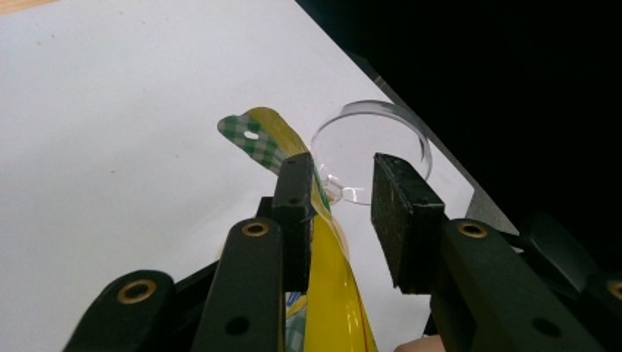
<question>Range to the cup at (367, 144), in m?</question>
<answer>0.204 m or so.</answer>
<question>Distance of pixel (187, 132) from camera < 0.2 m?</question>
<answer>no</answer>
